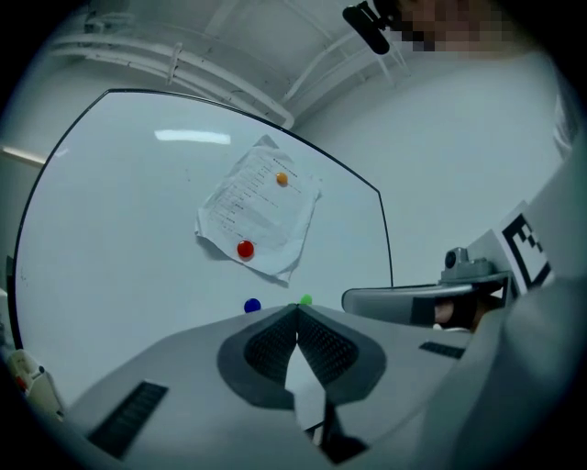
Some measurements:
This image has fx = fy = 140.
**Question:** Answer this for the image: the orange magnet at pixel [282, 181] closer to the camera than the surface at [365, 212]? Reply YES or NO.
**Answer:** YES

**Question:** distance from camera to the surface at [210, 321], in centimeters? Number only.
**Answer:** 17.8

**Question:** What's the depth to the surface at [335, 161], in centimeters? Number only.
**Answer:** 48.0

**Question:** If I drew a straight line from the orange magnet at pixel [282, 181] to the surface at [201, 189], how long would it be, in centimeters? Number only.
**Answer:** 17.5

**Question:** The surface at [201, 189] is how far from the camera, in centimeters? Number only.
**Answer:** 21.9

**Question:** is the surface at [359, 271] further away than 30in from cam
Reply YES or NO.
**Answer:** NO

